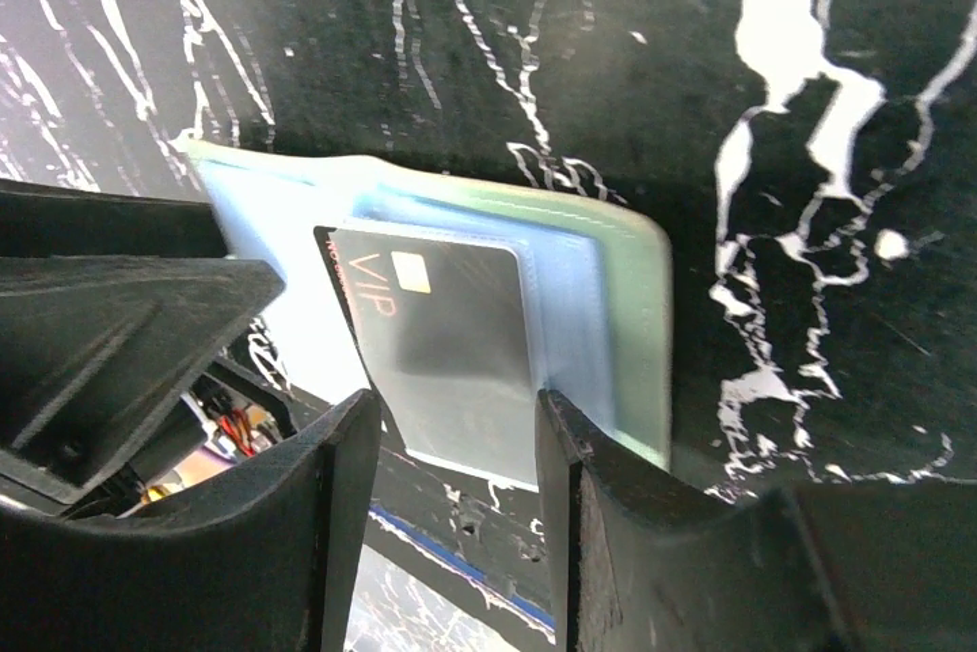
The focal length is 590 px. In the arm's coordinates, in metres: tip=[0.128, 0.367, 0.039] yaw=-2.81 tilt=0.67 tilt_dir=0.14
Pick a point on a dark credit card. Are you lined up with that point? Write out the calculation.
Dark credit card: at (449, 340)
Going straight down, the gripper lands at: (474, 381)
Error right in the picture ≈ -0.008 m
Error up in the picture ≈ 0.011 m
Picture right, in the arm's axes = (cos(yaw), sin(yaw)) = (cos(-2.81), sin(-2.81)) = (-0.946, -0.326)
Picture up, in the arm's axes = (-sin(yaw), cos(yaw)) = (0.326, -0.946)
Move = error right × picture right + error up × picture up = -0.008 × (-0.946, -0.326) + 0.011 × (0.326, -0.946) = (0.011, -0.008) m
New position = tip + move = (0.128, 0.367) + (0.011, -0.008) = (0.139, 0.359) m
Length of the move = √(0.011² + (-0.008)²) = 0.014 m
Lined up (within 0.02 m)? 0.014 < 0.02, so yes
